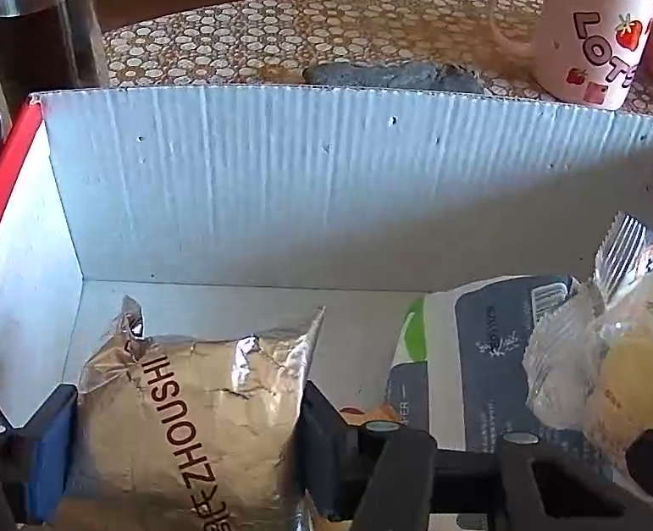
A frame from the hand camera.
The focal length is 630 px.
Q1. I'd like to know the distance between point 573,378 and point 299,406. Measure in cm.
A1. 6.9 cm

Q2. Pick the farther one: point 132,445 or point 399,134.
A2. Point 399,134

Q3. depth of point 246,262
Measure in cm.
A3. 27.4 cm

Q4. What's the depth of point 573,378 in this frame, in cm?
A4. 14.6 cm

Q5. how far apart point 253,379 and point 399,134
Measure in cm.
A5. 12.8 cm

Q6. Which is further into the scene, point 299,406 or point 334,304?
A6. Point 334,304

Q7. How far from point 246,262 is point 334,304, in cm?
A7. 4.5 cm

Q8. Estimate the camera's range to point 253,379. Measure in cm.
A8. 13.0 cm

